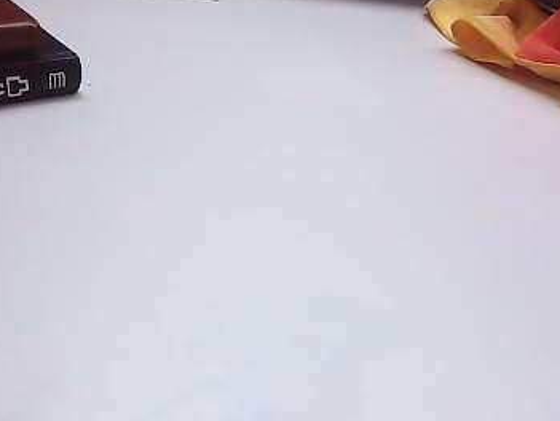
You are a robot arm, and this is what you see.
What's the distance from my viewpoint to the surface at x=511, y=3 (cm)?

69

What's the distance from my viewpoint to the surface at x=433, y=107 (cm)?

54

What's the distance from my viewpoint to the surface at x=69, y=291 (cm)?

31

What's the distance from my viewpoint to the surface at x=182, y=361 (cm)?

29

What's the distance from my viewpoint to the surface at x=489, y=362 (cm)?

31

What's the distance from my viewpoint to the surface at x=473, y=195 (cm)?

44

